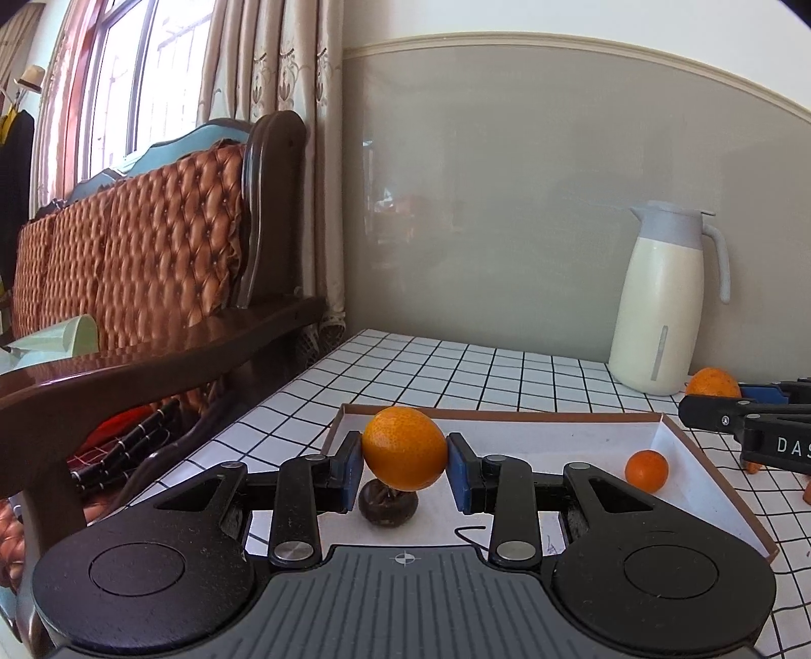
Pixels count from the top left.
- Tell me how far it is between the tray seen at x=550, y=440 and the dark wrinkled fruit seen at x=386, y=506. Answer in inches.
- 6.9 in
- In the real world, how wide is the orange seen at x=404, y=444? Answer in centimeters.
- 3.4 cm
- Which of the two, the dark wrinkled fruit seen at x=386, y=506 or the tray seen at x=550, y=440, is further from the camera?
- the tray
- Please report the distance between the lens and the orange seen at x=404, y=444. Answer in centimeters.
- 13.4 cm
